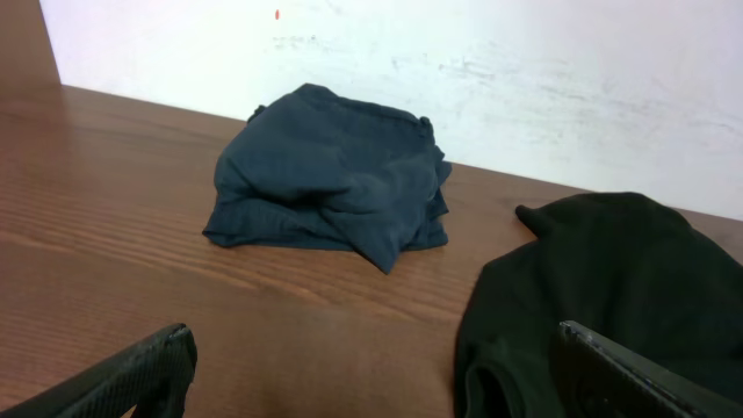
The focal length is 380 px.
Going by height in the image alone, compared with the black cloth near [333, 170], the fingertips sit lower.
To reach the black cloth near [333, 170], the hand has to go left.
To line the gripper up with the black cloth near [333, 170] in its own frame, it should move 3.7 cm to the left and 4.8 cm down.
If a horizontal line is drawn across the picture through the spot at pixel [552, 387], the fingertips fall above it.
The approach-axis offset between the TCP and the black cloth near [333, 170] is 25.6 cm.
